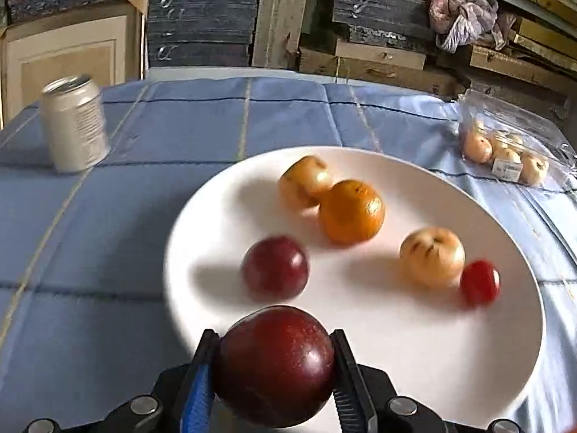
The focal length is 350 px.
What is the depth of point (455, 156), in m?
0.394
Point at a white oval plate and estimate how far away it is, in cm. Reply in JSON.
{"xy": [449, 355], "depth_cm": 19.6}
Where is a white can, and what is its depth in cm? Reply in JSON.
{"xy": [70, 101], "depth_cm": 26.2}
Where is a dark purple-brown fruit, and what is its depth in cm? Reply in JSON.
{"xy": [274, 370], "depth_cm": 9.5}
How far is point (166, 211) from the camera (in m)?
0.278
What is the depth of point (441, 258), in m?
0.210
